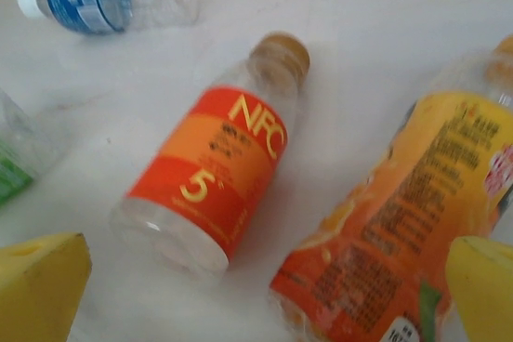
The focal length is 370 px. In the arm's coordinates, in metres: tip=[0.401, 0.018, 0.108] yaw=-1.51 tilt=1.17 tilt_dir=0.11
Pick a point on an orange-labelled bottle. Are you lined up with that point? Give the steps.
Orange-labelled bottle: pixel (218, 168)
Where the gripper would land if it went straight down: (282, 300)
Gap right in the image ≈ -0.027 m
Gap up in the image ≈ 0.055 m
Image right, in the arm's axes = (cos(yaw), sin(yaw)) = (cos(-1.51), sin(-1.51)) = (0.061, -0.998)
Image up, in the arm's axes = (-sin(yaw), cos(yaw)) = (0.998, 0.061)
Move = gap right * image right + gap up * image up = -0.027 * (0.061, -0.998) + 0.055 * (0.998, 0.061) = (0.053, 0.030) m
Target = tip + move = (0.401, 0.018) + (0.053, 0.030) = (0.454, 0.048) m
Length of the move = sqrt(0.053^2 + 0.030^2) = 0.061 m
Lined up (within 0.02 m)? 0.061 >= 0.02, so no
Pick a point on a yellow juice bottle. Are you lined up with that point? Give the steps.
Yellow juice bottle: pixel (413, 206)
Where the gripper would land if it went straight down: (282, 300)
Gap right in the image ≈ 0.052 m
Gap up in the image ≈ 0.031 m
Image right, in the arm's axes = (cos(yaw), sin(yaw)) = (cos(-1.51), sin(-1.51)) = (0.061, -0.998)
Image up, in the arm's axes = (-sin(yaw), cos(yaw)) = (0.998, 0.061)
Move = gap right * image right + gap up * image up = 0.052 * (0.061, -0.998) + 0.031 * (0.998, 0.061) = (0.034, -0.050) m
Target = tip + move = (0.401, 0.018) + (0.034, -0.050) = (0.435, -0.032) m
Length of the move = sqrt(0.034^2 + (-0.050)^2) = 0.060 m
Lined up (within 0.02 m)? 0.060 >= 0.02, so no
